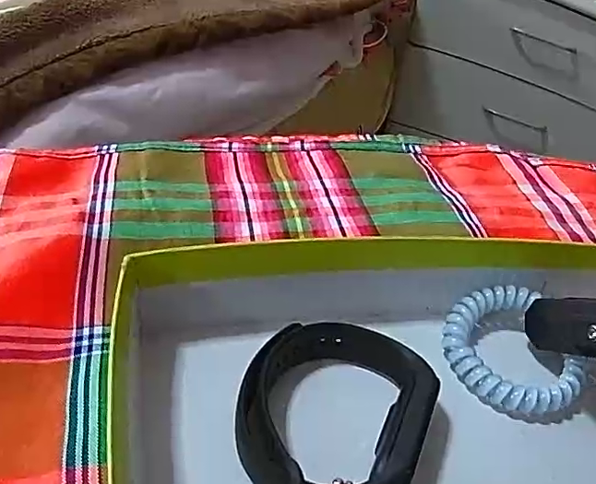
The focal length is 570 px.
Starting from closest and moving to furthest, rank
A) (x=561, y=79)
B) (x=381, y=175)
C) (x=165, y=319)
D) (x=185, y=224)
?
(x=165, y=319) < (x=185, y=224) < (x=381, y=175) < (x=561, y=79)

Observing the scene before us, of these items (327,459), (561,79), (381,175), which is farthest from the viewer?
(561,79)

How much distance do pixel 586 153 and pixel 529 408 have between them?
769 mm

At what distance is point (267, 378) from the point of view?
0.500 ft

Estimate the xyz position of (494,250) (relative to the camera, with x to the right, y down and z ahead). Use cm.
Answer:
(7.0, 0.0, 19.6)

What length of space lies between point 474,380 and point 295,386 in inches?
2.30

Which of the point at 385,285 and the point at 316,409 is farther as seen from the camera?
the point at 385,285

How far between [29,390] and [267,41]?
0.457 m

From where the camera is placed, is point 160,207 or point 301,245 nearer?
point 301,245

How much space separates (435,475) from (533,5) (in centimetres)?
78.4

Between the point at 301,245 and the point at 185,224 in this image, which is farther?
the point at 185,224

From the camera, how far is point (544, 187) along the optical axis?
297mm

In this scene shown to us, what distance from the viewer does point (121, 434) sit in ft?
0.399

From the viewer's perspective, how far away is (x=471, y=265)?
7.72 inches

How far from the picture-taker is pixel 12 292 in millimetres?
182

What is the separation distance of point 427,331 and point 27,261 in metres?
0.147

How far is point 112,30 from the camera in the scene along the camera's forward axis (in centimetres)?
44.9

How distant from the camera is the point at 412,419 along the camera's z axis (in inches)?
5.52

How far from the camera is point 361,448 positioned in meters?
0.152

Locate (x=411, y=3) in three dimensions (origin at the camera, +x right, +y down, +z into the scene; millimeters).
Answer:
(165, -380, 815)

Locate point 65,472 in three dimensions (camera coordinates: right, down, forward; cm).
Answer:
(-6.4, 5.9, 13.6)

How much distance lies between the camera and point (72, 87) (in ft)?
1.295

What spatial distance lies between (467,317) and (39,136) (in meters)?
0.313
